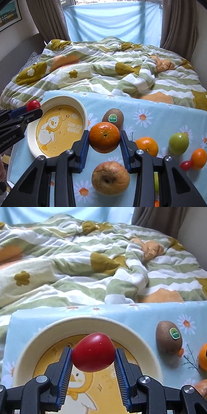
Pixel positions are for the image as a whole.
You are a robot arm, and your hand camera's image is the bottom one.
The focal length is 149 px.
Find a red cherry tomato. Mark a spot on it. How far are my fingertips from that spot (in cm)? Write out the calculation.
Where the fingertips would meet: at (93, 352), depth ≈ 13.1 cm
Red cherry tomato: at (93, 355), depth ≈ 10.3 cm
Ahead = object depth − fingertip depth = 10.3 − 13.1 = -2.8 cm
Right of the fingertips ≈ 0.0 cm
Down from the fingertips ≈ -0.5 cm
Straight-line distance = √(ahead² + right² + down²) = √((-2.8)² + 0.0² + (-0.5)²) = 2.8 cm
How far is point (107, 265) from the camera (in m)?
0.625
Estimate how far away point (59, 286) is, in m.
0.562
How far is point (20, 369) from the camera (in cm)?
17.2
